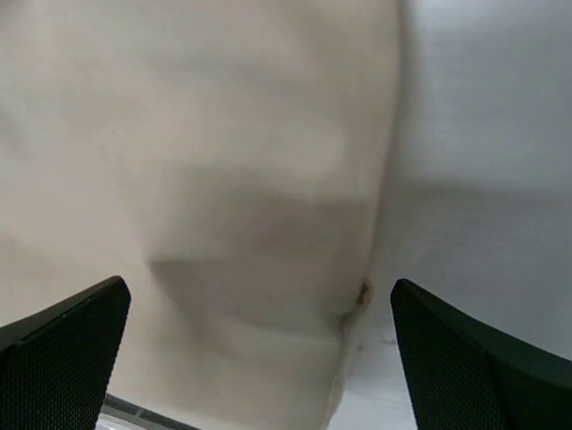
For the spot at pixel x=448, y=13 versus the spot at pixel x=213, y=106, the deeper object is the spot at pixel x=213, y=106.
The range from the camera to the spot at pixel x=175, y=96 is 152 millimeters.
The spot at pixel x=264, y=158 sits 149 millimeters from the camera.
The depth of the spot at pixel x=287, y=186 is 149 millimeters.
